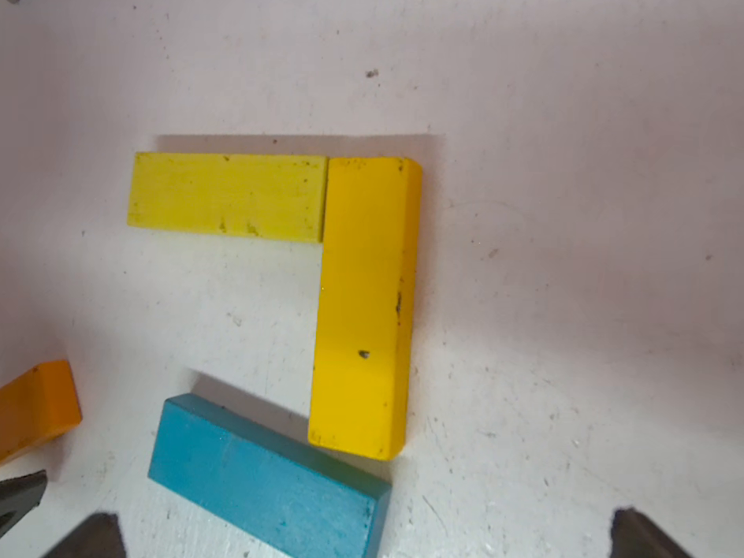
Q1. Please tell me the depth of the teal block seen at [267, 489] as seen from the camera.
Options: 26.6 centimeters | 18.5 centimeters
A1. 18.5 centimeters

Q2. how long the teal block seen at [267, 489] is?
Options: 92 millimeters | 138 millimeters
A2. 92 millimeters

